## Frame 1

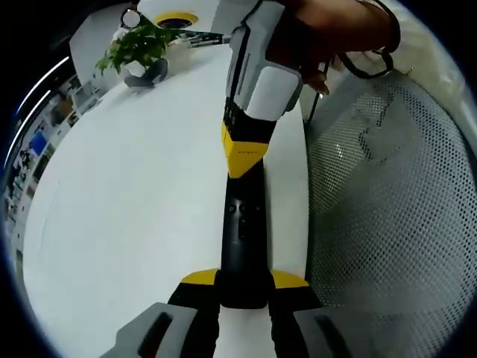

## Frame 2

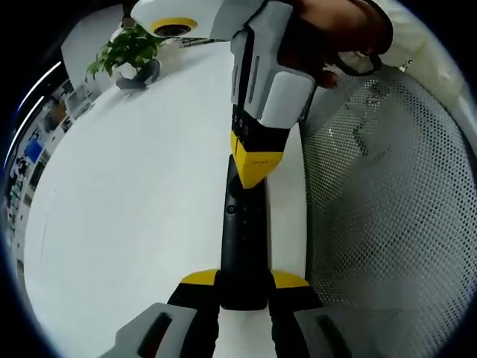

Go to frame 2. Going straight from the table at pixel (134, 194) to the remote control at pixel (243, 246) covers 15 centimetres.
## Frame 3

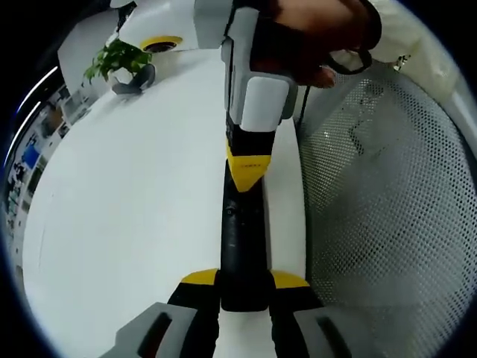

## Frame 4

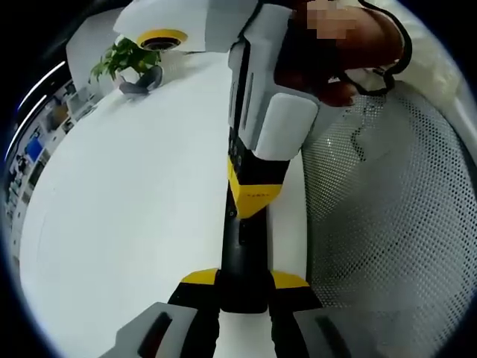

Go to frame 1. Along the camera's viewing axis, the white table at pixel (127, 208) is 15 centimetres out.
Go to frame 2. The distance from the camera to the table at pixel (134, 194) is 16 centimetres.
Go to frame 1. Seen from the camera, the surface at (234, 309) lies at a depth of 11 centimetres.
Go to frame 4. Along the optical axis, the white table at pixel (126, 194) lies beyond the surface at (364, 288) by 8 centimetres.
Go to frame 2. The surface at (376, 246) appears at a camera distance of 9 centimetres.
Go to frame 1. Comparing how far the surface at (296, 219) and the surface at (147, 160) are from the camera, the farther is the surface at (147, 160).
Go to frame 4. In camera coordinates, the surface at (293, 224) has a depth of 15 centimetres.
